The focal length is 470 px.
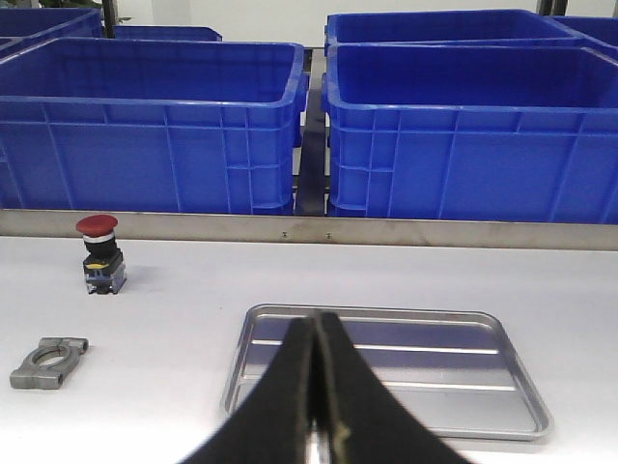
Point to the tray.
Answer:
(385, 373)

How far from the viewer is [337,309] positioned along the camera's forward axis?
0.46 m

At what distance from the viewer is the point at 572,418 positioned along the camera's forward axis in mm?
344

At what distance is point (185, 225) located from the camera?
23.55 inches

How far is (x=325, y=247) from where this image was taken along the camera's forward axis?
58.6cm

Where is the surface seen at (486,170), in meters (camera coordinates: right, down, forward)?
(0.197, -0.058, 0.539)

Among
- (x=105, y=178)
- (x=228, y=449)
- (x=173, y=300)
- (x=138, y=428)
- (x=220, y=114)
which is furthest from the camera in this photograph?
(x=105, y=178)

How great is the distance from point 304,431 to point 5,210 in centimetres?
65.8

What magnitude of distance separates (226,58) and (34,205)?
1.188 feet

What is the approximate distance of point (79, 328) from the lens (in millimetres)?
437

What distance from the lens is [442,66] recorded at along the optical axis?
0.74 meters

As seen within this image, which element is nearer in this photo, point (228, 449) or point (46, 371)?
point (228, 449)

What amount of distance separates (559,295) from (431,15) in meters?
0.67

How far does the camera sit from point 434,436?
6.8cm

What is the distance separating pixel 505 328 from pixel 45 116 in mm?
534

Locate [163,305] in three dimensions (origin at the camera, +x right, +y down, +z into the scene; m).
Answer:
(-0.148, 0.083, 0.471)

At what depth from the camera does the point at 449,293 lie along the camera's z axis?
0.49 m

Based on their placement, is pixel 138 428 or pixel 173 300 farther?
pixel 173 300
